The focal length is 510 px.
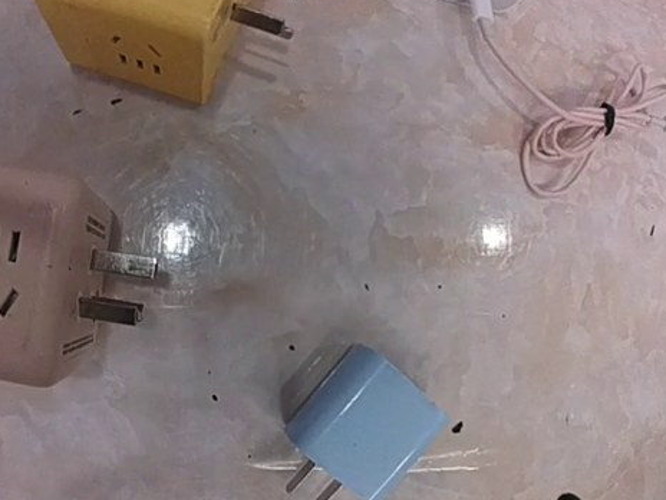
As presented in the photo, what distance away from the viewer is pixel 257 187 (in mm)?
185

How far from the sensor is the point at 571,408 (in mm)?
213

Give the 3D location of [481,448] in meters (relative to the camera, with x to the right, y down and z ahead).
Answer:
(0.064, 0.084, 0.199)

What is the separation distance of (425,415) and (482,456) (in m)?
0.057

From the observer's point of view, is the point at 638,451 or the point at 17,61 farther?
the point at 638,451

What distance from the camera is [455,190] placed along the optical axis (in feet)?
0.673

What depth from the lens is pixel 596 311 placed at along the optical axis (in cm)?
22.0

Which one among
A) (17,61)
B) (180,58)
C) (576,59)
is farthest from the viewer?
(576,59)

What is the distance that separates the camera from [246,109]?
186mm

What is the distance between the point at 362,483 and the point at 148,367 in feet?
0.280

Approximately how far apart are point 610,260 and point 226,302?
18.2 centimetres

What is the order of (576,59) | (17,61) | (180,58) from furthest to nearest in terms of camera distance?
(576,59) > (17,61) > (180,58)

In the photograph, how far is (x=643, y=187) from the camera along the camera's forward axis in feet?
0.772

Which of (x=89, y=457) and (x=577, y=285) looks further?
(x=577, y=285)

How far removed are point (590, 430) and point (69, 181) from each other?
0.241m

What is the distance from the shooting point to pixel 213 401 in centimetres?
17.4

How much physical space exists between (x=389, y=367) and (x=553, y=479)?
11.9 centimetres

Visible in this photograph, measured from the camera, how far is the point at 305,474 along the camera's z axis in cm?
18.0

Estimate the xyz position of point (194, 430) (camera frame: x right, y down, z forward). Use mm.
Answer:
(-50, 65, 172)

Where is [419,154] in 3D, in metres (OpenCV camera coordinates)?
(0.035, -0.039, 0.202)

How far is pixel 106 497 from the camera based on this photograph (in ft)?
0.527

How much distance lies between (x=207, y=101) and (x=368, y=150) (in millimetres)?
65

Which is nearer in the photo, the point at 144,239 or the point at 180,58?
the point at 180,58
